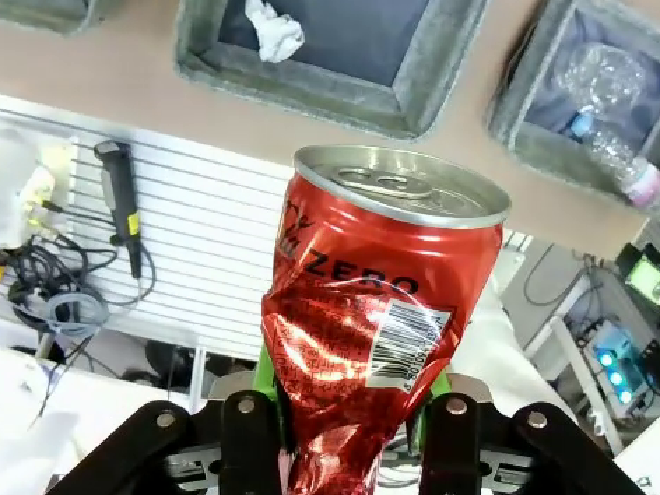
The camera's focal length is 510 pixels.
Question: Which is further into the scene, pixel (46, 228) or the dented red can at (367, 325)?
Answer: pixel (46, 228)

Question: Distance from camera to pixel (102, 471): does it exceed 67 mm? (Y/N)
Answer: Y

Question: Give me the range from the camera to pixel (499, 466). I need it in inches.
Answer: about 4.2 in

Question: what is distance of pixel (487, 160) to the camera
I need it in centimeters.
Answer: about 61.0 cm

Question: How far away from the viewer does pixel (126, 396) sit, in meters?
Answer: about 0.866 m

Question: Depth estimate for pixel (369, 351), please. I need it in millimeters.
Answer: about 112 mm

